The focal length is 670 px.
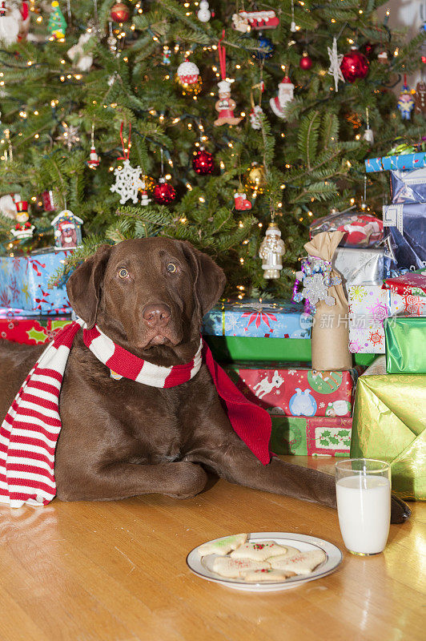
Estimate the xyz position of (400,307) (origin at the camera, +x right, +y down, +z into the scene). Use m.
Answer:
(0.77, -0.05, 2.74)

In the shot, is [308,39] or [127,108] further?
[308,39]

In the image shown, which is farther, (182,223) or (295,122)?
(295,122)

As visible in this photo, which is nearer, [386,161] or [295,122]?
[386,161]

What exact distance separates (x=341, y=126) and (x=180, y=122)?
115 centimetres

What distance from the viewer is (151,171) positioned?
3881 mm

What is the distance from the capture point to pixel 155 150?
12.3ft

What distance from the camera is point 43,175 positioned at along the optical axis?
3672 mm

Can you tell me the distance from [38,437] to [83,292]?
566 mm

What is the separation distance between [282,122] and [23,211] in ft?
5.58

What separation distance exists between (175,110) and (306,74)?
0.91 metres

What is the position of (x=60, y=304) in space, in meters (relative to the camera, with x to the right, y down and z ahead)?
(-0.81, -0.09, 3.56)

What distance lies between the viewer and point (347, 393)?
2873 mm

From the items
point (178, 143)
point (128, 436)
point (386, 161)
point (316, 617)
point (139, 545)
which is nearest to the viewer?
point (316, 617)

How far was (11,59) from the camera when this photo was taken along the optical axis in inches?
152

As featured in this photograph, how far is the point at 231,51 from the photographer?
378cm

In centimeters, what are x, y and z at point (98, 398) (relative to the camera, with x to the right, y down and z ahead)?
(-43, 29, 249)

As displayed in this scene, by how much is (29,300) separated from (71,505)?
147cm

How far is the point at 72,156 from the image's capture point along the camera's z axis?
3.60 metres

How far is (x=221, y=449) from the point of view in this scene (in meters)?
2.56

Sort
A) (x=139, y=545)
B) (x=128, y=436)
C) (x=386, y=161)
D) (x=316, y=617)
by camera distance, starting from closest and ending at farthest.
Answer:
(x=316, y=617)
(x=139, y=545)
(x=128, y=436)
(x=386, y=161)

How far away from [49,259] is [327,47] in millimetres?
2217

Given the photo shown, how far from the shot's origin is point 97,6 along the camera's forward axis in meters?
3.76
